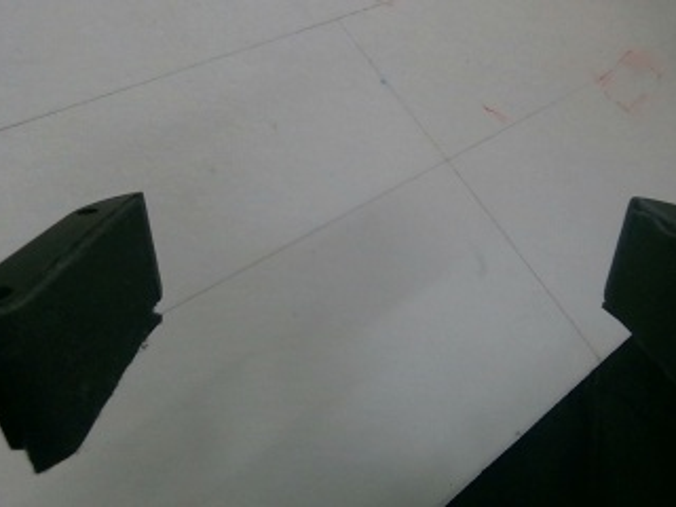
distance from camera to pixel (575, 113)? 23.5 cm, roughly.
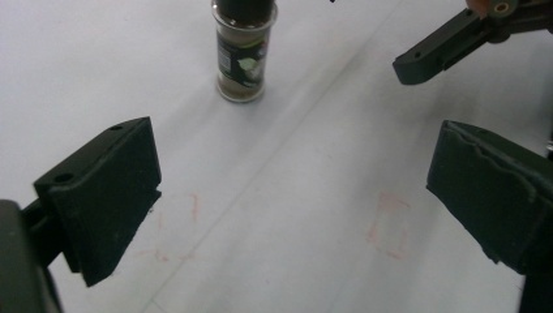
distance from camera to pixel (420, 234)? 20.9 cm, roughly.
